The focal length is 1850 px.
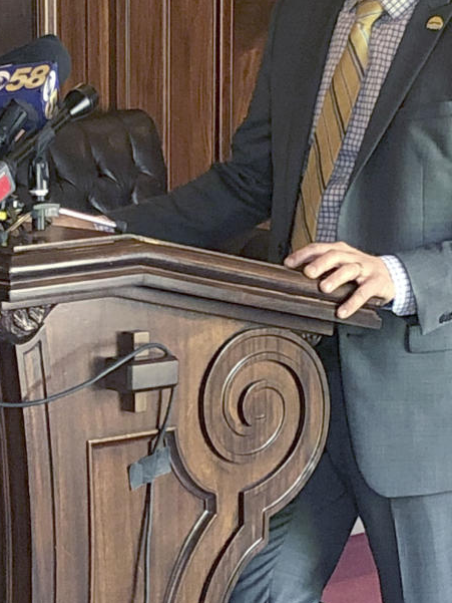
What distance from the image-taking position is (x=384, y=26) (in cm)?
282

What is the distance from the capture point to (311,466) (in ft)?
8.20

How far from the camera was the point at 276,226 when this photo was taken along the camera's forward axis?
2.93m

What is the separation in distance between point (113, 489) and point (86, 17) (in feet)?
12.7

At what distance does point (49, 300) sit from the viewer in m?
2.09

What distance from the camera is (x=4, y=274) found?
2.03 meters

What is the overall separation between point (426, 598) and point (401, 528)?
11cm

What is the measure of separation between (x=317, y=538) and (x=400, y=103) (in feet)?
2.15

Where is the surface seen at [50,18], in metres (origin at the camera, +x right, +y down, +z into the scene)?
(-0.55, -0.88, 5.80)

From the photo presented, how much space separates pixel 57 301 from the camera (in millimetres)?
2107

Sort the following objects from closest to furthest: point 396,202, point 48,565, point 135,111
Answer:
point 48,565 → point 396,202 → point 135,111

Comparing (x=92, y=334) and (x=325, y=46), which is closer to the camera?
(x=92, y=334)

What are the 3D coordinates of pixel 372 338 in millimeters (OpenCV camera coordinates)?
(211, 54, 2681)

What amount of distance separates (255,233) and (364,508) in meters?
2.79

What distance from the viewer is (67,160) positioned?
5519 mm

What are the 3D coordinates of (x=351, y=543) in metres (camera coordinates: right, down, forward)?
(0.37, 0.71, 5.40)

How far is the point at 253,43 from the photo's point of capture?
6.36m

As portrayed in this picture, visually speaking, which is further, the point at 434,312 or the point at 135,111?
the point at 135,111

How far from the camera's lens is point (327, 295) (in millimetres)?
2402

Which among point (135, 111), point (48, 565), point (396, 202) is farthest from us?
point (135, 111)

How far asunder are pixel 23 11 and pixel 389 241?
10.6 feet

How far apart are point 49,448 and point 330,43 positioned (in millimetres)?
984
